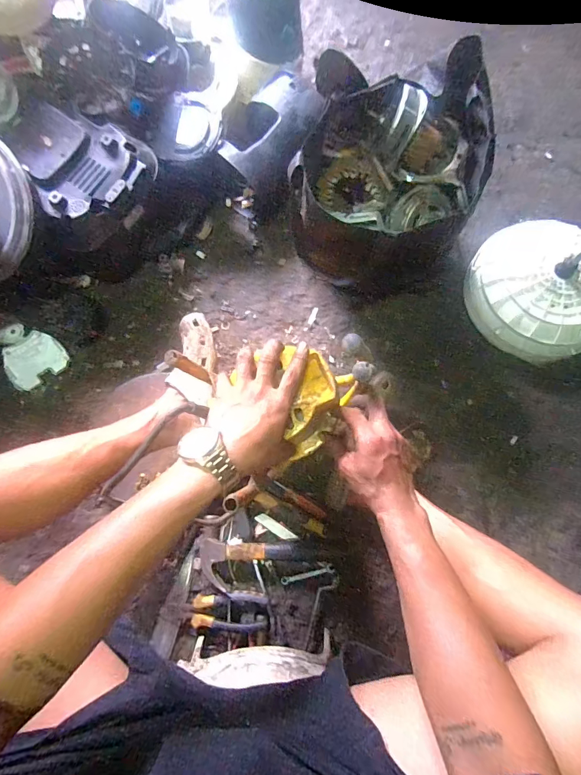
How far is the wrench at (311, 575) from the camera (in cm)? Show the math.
Edge pixels: (280, 579), (335, 569)
True size parallel to the image plane ≈ 10.2 cm
Apparent size = √((335 − 280)² + (579 − 569)²) = 56 px
Focal length ≈ 400 px
Distance = focal length × true size ÷ apparent size = 400 × 10.2 ÷ 56 = 72.9 cm
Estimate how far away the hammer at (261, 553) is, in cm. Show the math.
Edge pixels: (198, 554), (326, 557)
True size parallel to the image plane ≈ 23.2 cm
Apparent size = √((326 − 198)² + (557 − 554)²) = 128 px
Distance = focal length × true size ÷ apparent size = 400 × 23.2 ÷ 128 = 72.5 cm
